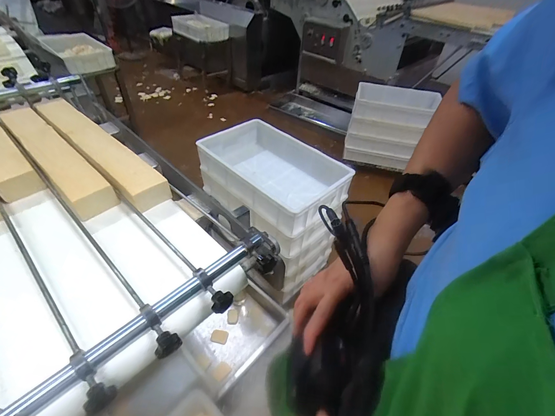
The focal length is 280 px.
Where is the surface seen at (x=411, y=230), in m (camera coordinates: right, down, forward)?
(0.148, 0.025, 0.310)

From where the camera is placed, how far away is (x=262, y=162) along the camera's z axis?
1423 millimetres

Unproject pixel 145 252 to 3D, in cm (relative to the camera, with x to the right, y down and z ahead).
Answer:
(-26.2, 8.7, 56.0)

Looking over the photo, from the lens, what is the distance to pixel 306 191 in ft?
4.27

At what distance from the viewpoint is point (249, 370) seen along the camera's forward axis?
46.48 inches

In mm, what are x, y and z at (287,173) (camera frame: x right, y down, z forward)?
(51, -169, 1403)

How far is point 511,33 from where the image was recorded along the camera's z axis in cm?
24.8

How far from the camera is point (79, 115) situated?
81.1 cm

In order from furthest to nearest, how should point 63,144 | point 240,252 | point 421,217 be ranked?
point 63,144, point 240,252, point 421,217

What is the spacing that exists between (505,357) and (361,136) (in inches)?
96.45

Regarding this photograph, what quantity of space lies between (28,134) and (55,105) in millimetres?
144

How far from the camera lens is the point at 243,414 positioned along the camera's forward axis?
3.497 ft

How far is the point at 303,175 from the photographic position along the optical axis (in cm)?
141.3

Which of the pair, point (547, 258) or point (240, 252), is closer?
point (547, 258)

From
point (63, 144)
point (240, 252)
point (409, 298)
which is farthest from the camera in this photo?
point (63, 144)

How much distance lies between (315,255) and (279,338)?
0.41 meters

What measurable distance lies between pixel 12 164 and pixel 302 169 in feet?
3.46

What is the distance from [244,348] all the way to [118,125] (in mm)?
1078

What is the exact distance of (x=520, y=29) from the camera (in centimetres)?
24.1

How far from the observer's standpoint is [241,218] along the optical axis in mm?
591

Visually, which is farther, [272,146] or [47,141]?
[272,146]

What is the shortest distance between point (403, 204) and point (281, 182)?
1.01 m
